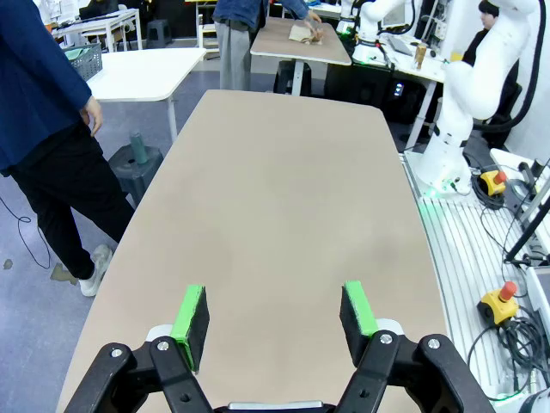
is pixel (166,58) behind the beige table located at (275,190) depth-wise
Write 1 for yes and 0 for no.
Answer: 1
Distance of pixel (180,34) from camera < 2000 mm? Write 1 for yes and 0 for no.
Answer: 0
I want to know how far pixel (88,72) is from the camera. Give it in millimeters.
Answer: Depth: 1102 mm.
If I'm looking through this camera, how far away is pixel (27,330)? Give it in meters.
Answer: It's about 1.158 m away.
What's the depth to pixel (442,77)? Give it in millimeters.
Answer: Approximately 1728 mm.
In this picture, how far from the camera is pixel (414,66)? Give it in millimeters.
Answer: 1756 mm from the camera.
